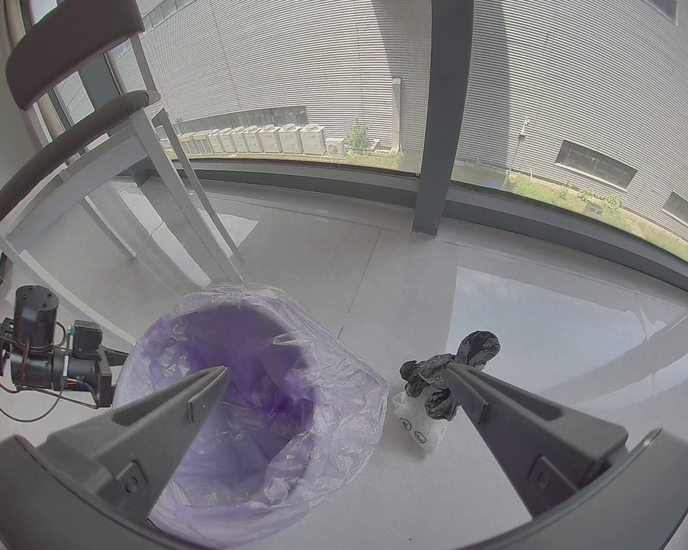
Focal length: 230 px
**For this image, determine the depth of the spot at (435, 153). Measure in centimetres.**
About 40.2 cm.

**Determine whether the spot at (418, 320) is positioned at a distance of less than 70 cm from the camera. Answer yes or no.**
Yes.

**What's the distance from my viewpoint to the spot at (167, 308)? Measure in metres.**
About 0.500 m.

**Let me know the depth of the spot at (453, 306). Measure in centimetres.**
About 45.6 cm.

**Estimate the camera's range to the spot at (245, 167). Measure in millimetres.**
About 751 mm.

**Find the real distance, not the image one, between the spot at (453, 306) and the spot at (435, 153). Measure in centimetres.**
About 30.7 cm.

